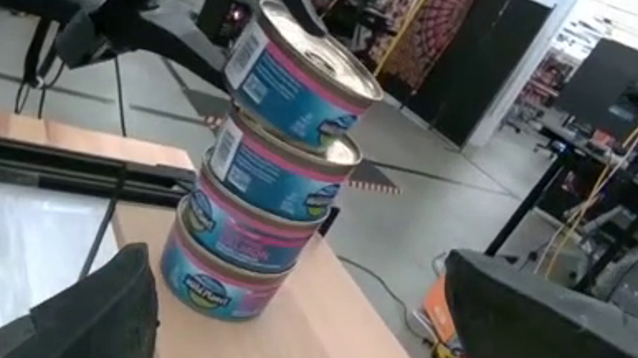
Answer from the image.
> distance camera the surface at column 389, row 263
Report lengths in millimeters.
Approx. 2908 millimeters
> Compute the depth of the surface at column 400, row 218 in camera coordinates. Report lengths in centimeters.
Approx. 353.4 centimeters
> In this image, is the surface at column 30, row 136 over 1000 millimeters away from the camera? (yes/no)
No
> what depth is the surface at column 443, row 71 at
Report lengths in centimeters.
Approx. 629.2 centimeters
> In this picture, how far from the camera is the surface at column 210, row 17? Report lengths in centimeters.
Approx. 524.0 centimeters
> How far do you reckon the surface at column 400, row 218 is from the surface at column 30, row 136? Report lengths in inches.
Approx. 119.1 inches
